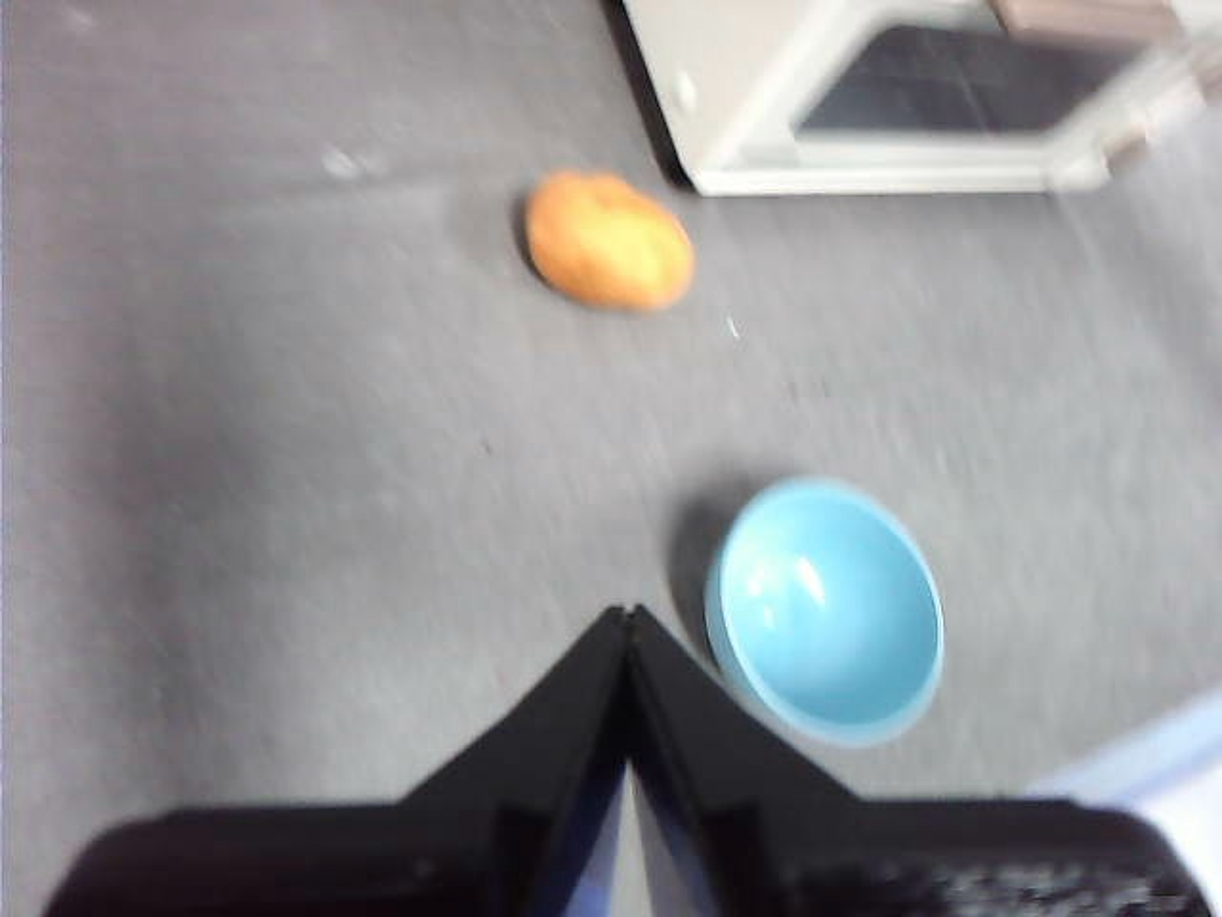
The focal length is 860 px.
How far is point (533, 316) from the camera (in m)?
0.464
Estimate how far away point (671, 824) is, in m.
0.088
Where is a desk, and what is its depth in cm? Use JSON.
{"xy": [251, 478], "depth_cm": 37.9}
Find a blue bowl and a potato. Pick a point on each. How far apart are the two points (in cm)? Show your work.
Blue bowl: at (825, 608), depth: about 45.3 cm
Potato: at (606, 241), depth: about 44.1 cm
Gap in the image plane: about 22.1 cm
Depth gap = 45.3 - 44.1 = 1.2 cm
Total distance = sqrt(gap in the image plane^2 + depth gap^2) = sqrt(22.1^2 + 1.2^2) = 22.1 cm
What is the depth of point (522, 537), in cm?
41.6
